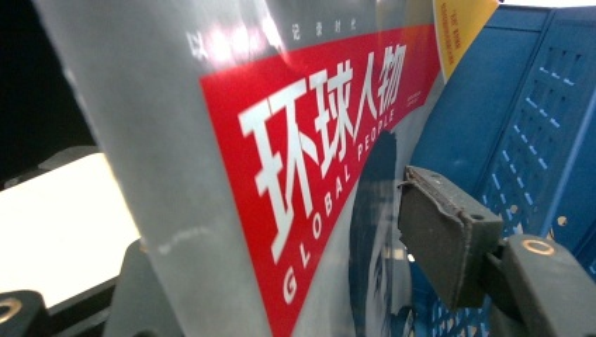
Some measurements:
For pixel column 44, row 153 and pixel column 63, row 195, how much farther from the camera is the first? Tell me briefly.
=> 96.7 centimeters farther.
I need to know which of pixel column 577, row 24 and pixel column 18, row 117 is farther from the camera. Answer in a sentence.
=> That would be pixel column 18, row 117.
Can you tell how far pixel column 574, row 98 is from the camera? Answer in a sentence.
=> That's 13.7 centimeters.
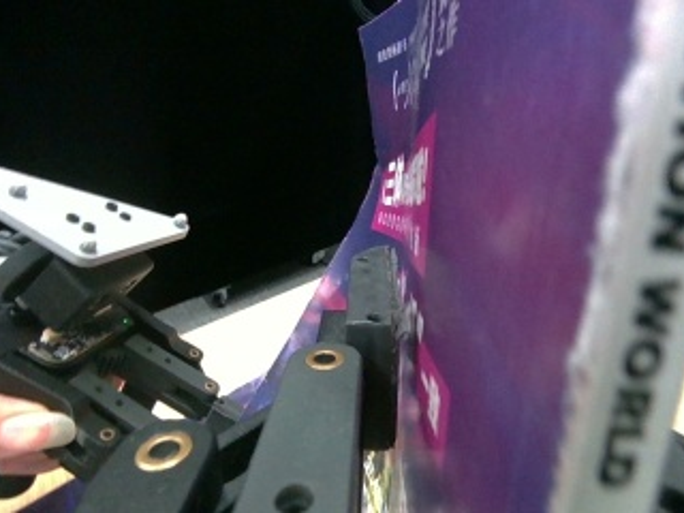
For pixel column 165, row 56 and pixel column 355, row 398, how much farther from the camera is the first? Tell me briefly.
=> 109.5 centimeters farther.
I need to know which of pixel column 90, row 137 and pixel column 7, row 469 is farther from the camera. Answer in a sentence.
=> That would be pixel column 90, row 137.
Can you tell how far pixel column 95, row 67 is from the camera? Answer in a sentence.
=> That's 108.9 centimeters.
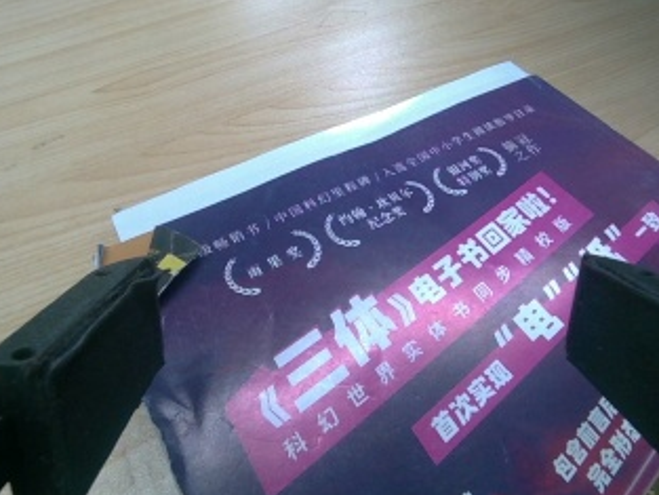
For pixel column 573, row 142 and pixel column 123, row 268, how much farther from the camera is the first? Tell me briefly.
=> 8.7 centimeters farther.
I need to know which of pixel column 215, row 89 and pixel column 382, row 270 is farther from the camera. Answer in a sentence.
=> That would be pixel column 215, row 89.
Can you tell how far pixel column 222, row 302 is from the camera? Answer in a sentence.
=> That's 12.7 centimeters.
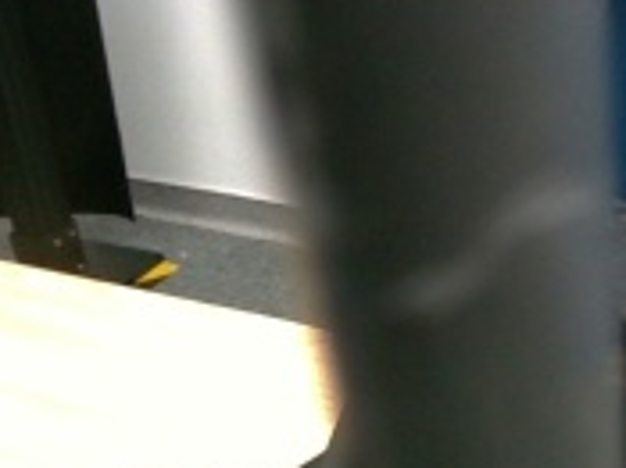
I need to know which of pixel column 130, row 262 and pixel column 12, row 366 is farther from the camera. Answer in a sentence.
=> That would be pixel column 130, row 262.
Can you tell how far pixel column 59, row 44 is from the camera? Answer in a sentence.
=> That's 152.2 centimeters.
